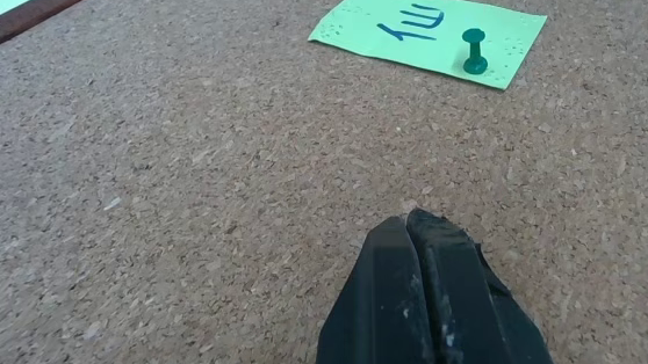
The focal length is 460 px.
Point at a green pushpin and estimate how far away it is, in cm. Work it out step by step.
Pixel: (473, 50)
Edges: (474, 28), (475, 74)
Span in pixels = √((475 - 474)² + (74 - 28)²) = 46 px
Real span ≈ 1.5 cm
Distance from the camera = focal length × real span / span in pixels = 460 × 1.5 / 46 = 15.0 cm
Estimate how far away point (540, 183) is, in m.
0.12
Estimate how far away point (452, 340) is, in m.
0.06
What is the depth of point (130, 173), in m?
0.13
